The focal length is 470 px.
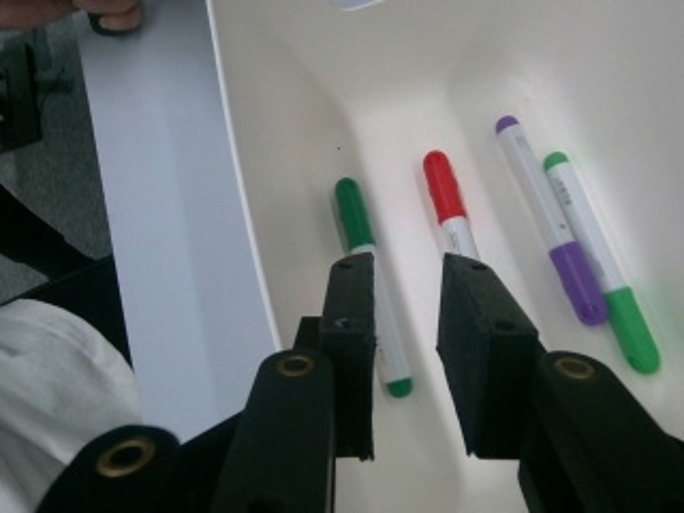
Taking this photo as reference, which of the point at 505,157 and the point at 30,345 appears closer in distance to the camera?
the point at 505,157

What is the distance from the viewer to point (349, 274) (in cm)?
9.2

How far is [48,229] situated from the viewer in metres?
0.546

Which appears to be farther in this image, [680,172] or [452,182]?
[452,182]

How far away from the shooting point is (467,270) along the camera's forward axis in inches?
3.61

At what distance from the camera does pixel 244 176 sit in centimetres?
15.5

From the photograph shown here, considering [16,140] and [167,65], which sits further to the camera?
[16,140]

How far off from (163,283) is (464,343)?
0.269m

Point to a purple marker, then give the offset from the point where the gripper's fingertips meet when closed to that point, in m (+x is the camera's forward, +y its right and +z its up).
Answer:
[550, 214], offset (0.158, 0.110, 0.031)

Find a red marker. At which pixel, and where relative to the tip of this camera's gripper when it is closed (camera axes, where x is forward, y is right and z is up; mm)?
(447, 197), offset (162, 50, 41)

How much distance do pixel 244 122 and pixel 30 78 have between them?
4.637 ft

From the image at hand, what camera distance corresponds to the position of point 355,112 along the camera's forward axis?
1.008 ft

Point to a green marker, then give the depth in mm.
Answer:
[362,229], 277 mm

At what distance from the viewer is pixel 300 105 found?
0.270 metres

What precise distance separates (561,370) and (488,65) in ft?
0.884

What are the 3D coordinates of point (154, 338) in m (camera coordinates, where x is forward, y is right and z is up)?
(0.303, -0.120, -0.053)

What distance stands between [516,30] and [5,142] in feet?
4.483

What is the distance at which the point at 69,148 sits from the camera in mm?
1200

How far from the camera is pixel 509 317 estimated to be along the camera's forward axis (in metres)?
0.075

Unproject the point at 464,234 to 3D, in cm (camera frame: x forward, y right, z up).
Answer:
(26.7, 7.2, 1.3)
